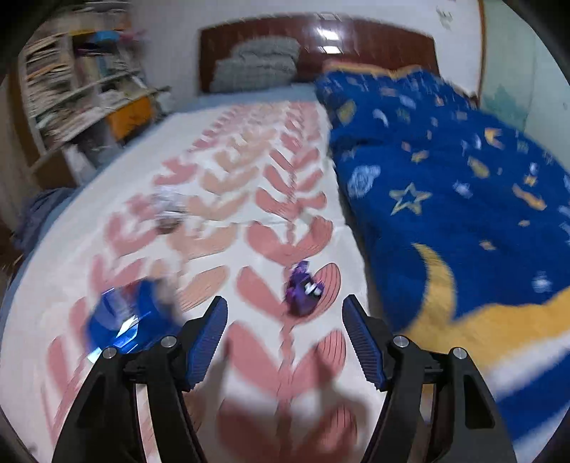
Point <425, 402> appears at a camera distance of 0.11 m.
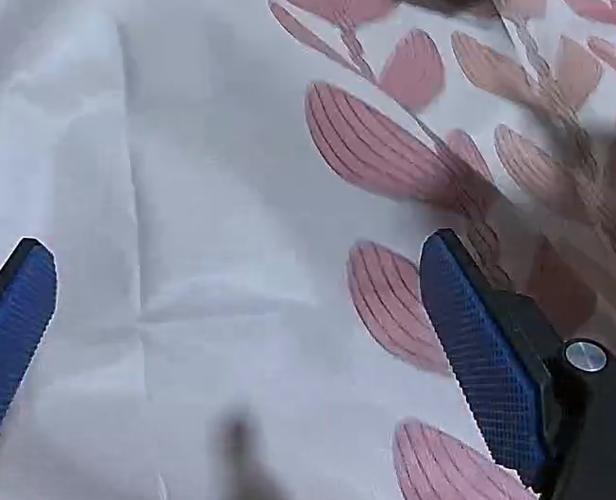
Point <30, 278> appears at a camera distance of 0.10 m.
